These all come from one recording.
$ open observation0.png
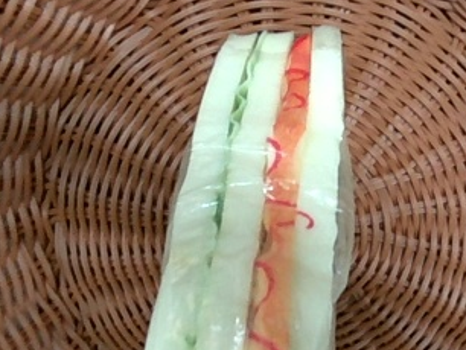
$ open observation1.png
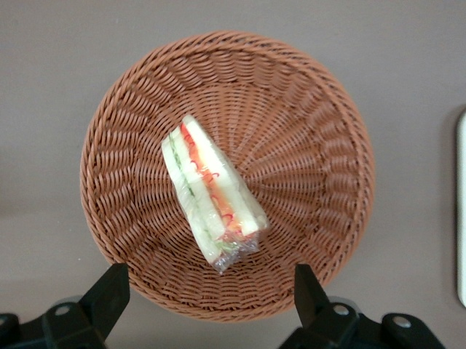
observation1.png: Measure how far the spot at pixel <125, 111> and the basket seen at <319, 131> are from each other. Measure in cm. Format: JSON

{"answer_cm": 20.4}

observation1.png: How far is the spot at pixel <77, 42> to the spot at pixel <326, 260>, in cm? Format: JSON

{"answer_cm": 36.3}

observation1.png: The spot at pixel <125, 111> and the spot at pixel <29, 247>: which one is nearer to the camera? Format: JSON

{"answer": "spot at pixel <125, 111>"}

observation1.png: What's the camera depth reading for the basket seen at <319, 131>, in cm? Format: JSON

{"answer_cm": 30.4}

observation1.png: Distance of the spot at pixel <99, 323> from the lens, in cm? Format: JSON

{"answer_cm": 11.7}

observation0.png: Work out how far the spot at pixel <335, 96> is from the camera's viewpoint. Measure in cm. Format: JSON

{"answer_cm": 20.1}

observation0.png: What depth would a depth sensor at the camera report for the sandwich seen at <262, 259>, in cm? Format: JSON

{"answer_cm": 16.8}

